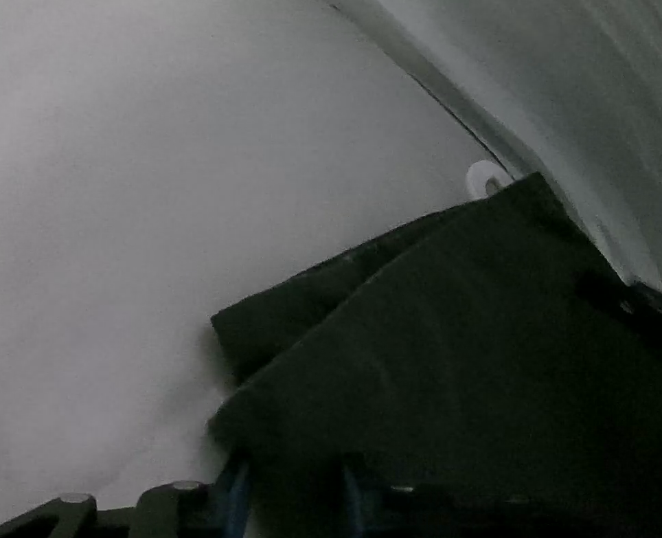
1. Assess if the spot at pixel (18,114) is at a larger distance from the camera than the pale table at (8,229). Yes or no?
Yes.
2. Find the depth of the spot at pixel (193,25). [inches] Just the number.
8.7
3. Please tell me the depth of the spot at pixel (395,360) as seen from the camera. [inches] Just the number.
6.3
